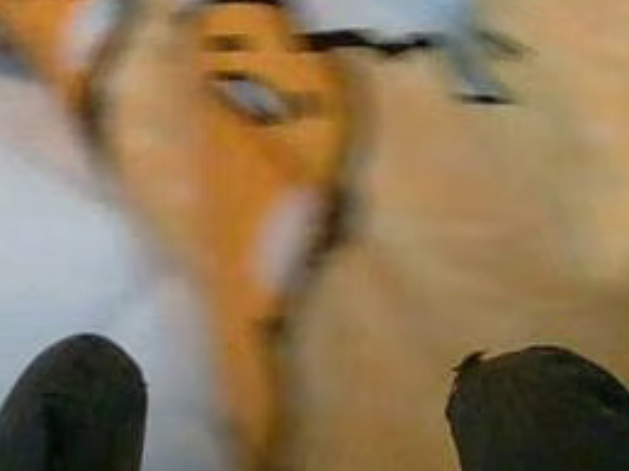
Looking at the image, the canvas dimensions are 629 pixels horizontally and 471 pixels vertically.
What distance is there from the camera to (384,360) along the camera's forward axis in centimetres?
32.0

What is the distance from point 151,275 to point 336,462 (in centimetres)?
9.7

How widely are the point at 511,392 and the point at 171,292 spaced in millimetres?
269

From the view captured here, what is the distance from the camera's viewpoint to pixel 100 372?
0.093 meters

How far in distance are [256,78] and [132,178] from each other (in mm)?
63

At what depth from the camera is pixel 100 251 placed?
373 millimetres

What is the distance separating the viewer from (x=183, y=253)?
1.146 ft

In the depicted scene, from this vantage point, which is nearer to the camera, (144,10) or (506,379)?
(506,379)

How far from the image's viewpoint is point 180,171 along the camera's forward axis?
35.6 centimetres

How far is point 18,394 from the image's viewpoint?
0.087 meters

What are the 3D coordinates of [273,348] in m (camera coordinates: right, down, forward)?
(-0.014, 0.038, 0.324)

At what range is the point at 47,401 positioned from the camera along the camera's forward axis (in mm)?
83

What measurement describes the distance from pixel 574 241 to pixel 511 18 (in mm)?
141

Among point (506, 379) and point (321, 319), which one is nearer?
point (506, 379)

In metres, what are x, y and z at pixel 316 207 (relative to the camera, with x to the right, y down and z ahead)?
(0.000, -0.008, 0.325)

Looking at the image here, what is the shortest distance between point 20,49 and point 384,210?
0.197 m

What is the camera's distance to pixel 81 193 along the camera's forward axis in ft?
1.279

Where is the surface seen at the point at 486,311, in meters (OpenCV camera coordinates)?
(0.055, 0.026, 0.328)

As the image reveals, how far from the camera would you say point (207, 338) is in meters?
0.337

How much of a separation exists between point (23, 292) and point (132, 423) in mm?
285
